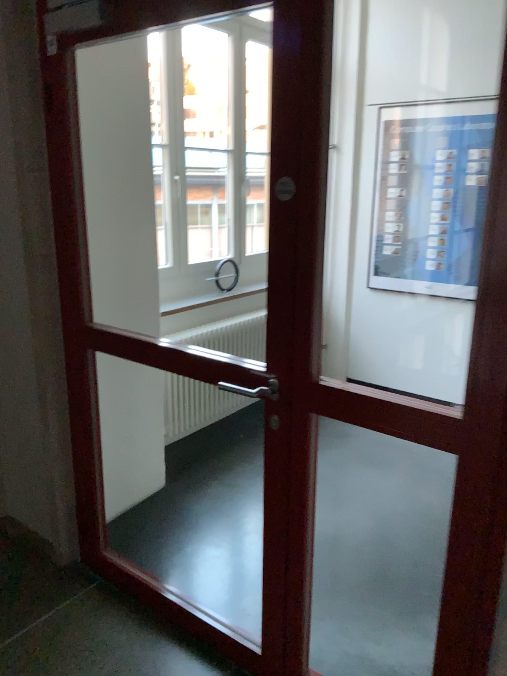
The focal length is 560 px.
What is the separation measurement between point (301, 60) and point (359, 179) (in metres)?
2.93

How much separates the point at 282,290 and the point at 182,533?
1662mm

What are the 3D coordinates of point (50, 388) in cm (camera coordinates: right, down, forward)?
(-83, 24, 231)

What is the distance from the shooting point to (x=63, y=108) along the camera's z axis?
196 centimetres

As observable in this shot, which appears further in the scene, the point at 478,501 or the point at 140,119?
the point at 140,119

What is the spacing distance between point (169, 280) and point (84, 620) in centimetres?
200

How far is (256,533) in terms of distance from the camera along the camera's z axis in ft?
8.77

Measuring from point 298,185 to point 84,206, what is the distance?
119 cm

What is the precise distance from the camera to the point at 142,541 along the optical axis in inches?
103

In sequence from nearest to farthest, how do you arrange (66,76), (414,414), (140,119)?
(414,414)
(66,76)
(140,119)

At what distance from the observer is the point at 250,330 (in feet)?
12.4

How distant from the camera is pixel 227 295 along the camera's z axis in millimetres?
3988

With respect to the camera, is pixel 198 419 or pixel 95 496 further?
pixel 198 419

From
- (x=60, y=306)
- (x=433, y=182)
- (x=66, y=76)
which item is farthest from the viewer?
(x=433, y=182)

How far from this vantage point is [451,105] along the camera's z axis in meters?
3.70

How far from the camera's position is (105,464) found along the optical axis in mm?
2709

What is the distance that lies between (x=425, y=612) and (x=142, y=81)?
2.51 metres

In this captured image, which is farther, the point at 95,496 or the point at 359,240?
the point at 359,240

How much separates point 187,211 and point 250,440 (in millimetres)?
1557

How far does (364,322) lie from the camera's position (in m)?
4.41

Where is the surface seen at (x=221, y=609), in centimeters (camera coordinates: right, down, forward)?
(-12, 106, 214)

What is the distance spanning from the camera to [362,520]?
110 inches

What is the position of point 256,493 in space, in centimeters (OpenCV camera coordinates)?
(2, 87, 301)
